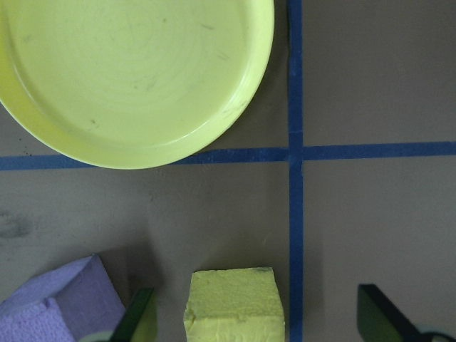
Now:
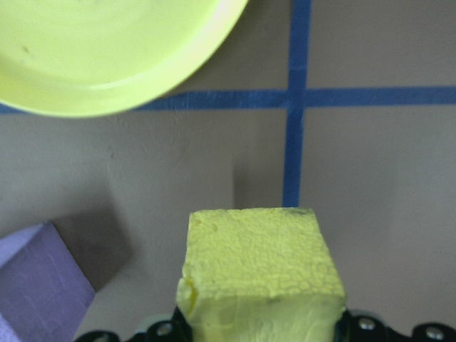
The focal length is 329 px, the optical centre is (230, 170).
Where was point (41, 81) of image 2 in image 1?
[102, 143]
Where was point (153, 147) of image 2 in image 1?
[184, 193]
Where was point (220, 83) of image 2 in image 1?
[237, 143]
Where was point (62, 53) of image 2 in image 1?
[119, 123]
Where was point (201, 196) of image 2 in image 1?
[222, 232]
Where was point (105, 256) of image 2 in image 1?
[140, 285]
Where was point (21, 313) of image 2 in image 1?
[80, 326]
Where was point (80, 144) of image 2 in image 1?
[127, 190]
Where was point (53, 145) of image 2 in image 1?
[106, 192]
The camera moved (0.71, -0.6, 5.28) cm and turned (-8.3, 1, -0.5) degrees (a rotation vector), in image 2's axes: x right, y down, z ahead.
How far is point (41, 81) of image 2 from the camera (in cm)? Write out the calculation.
Match in image 1: (102, 143)
Lens distortion: small
With the camera's turn undone = (102, 143) rotated by (8.3, -1, 0.5) degrees = (93, 93)
Shift in x = 93 − 41 = 52 px
Pixels from centre = 93 − 230 = -137 px
Depth = (focal length × move right − pixels from centre × move ahead) / shift = (329 × 0.71 − (-137) × 5.28) / 52 = (233.59 − (-723.36)) / 52 = 956.95 / 52 = 18.4 cm
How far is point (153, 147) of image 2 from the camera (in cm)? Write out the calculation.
Match in image 1: (184, 193)
Lens distortion: small
With the camera's turn undone = (184, 193) rotated by (8.3, -1, 0.5) degrees = (178, 145)
Shift in x = 178 − 153 = 25 px
Pixels from centre = 178 − 230 = -52 px
Depth = (focal length × move right − pixels from centre × move ahead) / shift = (329 × 0.71 − (-52) × 5.28) / 25 = (233.59 − (-274.56)) / 25 = 508.15 / 25 = 20.3 cm
